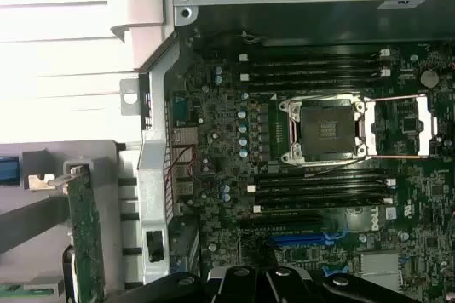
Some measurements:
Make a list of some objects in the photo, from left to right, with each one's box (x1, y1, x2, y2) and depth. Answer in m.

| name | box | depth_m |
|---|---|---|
| black RAM slot | [249, 77, 383, 93] | 0.357 |
| black RAM slot | [250, 70, 380, 83] | 0.357 |
| black RAM slot | [251, 55, 383, 69] | 0.356 |
| black RAM slot | [255, 174, 385, 191] | 0.361 |
| black RAM slot | [256, 181, 386, 200] | 0.361 |
| black RAM slot | [256, 186, 388, 205] | 0.361 |
| black RAM slot | [260, 193, 386, 213] | 0.362 |
| blue plastic part | [273, 230, 349, 247] | 0.360 |

